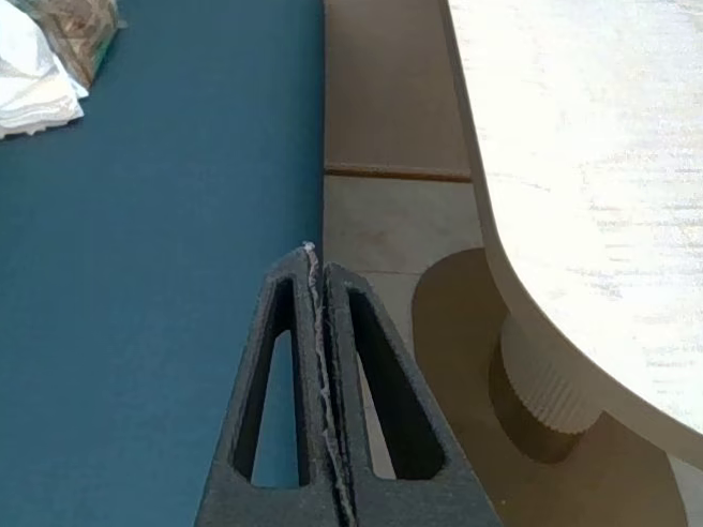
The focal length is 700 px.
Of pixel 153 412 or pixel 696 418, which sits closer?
pixel 696 418

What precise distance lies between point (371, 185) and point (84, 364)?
3.594 feet

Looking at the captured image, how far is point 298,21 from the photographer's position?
120.3cm

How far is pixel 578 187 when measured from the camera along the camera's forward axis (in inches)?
16.84

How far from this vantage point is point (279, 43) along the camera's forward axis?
113.2 cm

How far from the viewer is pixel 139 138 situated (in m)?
0.910

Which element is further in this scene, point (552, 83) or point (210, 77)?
point (210, 77)

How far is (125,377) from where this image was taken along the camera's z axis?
634 millimetres

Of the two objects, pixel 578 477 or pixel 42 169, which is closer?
pixel 42 169

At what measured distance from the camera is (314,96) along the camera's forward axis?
105.1 centimetres

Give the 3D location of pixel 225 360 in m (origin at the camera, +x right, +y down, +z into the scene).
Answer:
(-0.122, 0.094, 0.664)

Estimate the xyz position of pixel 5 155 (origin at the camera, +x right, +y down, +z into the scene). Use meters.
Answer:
(-0.446, -0.140, 0.857)

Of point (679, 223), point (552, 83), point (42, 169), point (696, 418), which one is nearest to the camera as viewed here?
point (696, 418)

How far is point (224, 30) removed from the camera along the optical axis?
1.148 meters

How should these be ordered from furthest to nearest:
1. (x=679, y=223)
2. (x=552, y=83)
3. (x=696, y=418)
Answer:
(x=552, y=83)
(x=679, y=223)
(x=696, y=418)

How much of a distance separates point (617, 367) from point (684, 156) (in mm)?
192

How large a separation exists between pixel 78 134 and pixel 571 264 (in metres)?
0.732

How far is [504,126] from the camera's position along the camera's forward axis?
46.6 centimetres

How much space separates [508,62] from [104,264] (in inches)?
17.99

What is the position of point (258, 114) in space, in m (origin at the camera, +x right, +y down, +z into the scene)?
(-0.131, -0.207, 0.977)

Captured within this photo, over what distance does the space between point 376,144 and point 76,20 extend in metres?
0.817

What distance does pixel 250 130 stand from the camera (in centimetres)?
94.9

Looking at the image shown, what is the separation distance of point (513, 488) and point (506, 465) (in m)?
0.039
